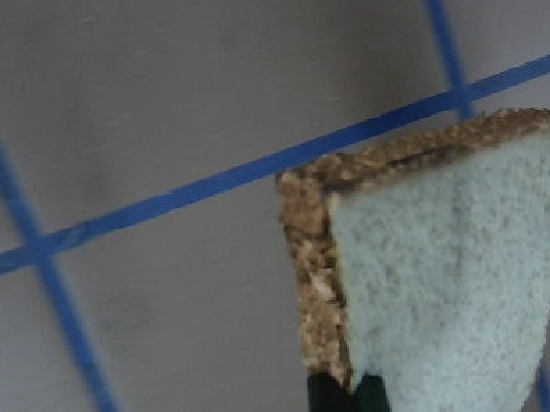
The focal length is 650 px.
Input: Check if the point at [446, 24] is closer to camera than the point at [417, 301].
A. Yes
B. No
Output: B
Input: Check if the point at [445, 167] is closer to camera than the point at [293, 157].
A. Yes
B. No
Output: A
